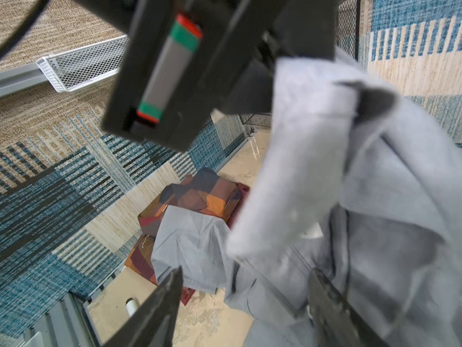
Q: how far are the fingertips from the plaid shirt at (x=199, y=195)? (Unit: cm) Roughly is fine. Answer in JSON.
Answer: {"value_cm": 40}
